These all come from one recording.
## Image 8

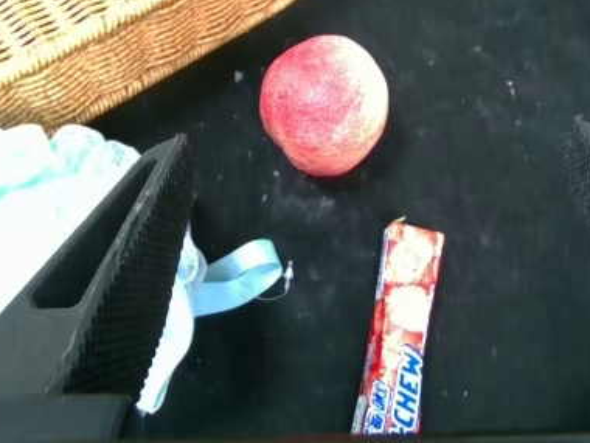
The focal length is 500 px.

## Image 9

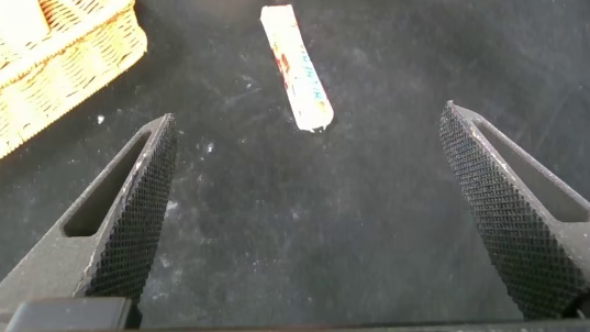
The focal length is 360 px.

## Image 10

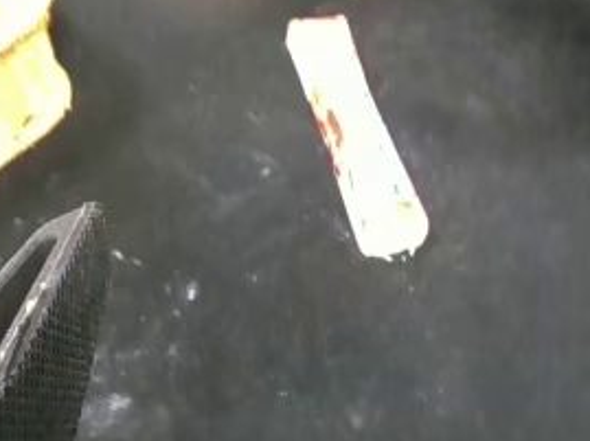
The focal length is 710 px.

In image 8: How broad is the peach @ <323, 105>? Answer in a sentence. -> The width across the peach @ <323, 105> works out to 0.064 metres.
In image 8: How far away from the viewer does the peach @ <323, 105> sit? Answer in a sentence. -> The peach @ <323, 105> lies at roughly 0.233 metres from the camera.
